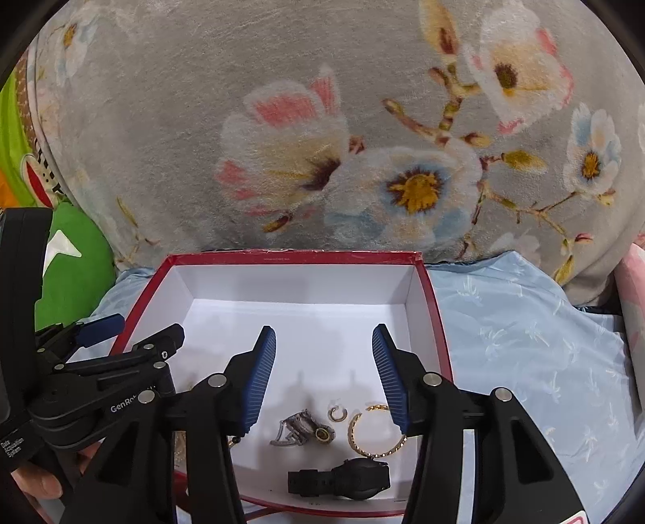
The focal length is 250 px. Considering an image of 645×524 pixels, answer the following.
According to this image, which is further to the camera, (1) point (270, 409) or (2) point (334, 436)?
(1) point (270, 409)

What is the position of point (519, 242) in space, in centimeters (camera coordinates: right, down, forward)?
(32.3, -4.7, 31.9)

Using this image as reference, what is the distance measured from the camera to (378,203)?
31.3cm

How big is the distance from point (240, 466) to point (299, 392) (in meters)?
0.108

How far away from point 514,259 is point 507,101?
0.859 ft

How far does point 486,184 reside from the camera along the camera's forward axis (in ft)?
0.872

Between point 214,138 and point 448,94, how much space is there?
273 mm

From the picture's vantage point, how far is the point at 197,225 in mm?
369

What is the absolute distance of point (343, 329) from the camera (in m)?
0.303

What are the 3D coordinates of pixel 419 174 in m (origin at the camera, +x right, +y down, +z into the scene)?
(0.114, -0.117, 0.271)

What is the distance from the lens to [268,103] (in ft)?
0.724

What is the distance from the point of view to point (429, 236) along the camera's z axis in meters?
0.341

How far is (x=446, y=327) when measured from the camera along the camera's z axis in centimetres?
29.5

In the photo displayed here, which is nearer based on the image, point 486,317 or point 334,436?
point 334,436

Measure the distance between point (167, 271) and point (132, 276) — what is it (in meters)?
0.261

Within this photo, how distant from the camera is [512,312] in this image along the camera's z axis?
11.29 inches
